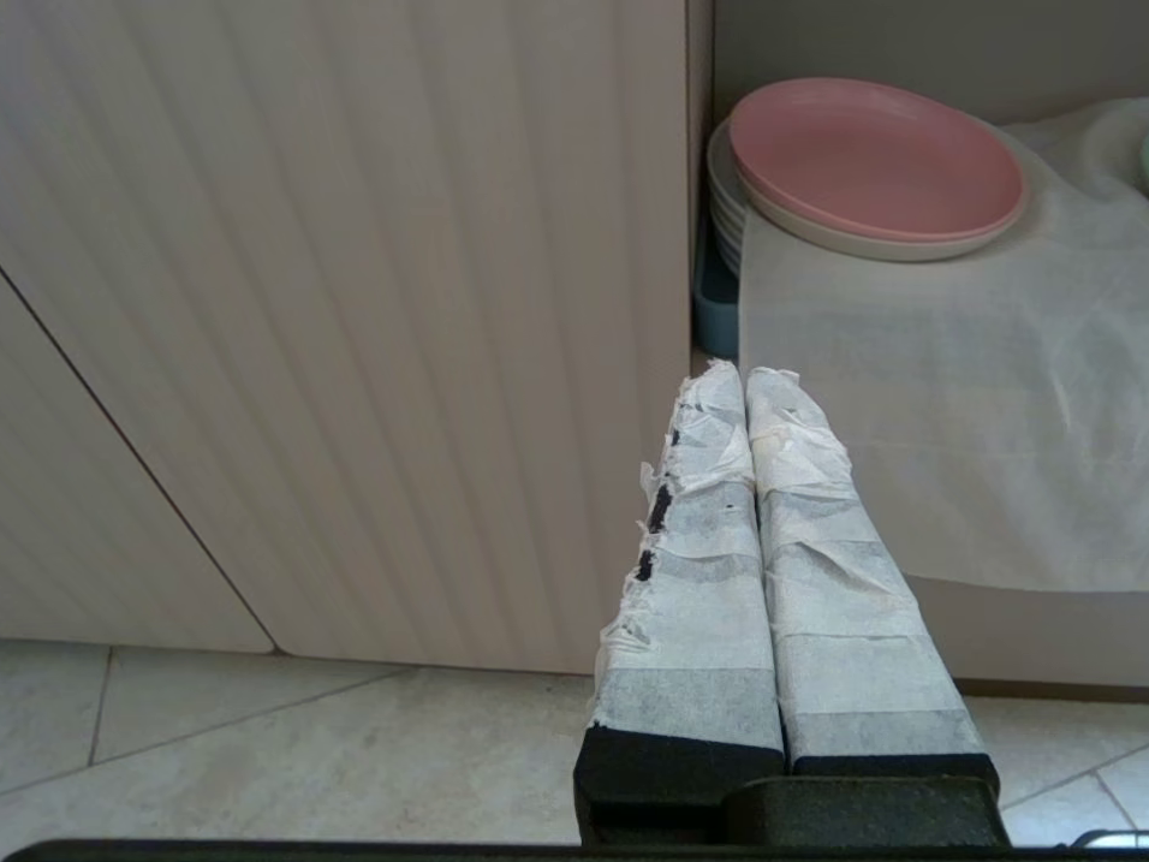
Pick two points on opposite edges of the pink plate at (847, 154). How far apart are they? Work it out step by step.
Physical size: about 19.2 cm
Opposite edges: (729, 128), (1022, 193)
Apparent size = sqrt((1022 - 729)^2 + (193 - 128)^2) = 300 px
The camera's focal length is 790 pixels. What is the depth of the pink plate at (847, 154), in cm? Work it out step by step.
Distance = focal length * physical size / apparent size = 790 * 19.2 / 300 = 50.6 cm
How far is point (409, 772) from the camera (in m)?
0.695
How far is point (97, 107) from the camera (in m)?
0.367
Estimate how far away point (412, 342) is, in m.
0.454
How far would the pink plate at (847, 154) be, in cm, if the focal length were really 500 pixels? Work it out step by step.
Distance = focal length * physical size / apparent size = 500 * 19.2 / 300 = 32.0 cm
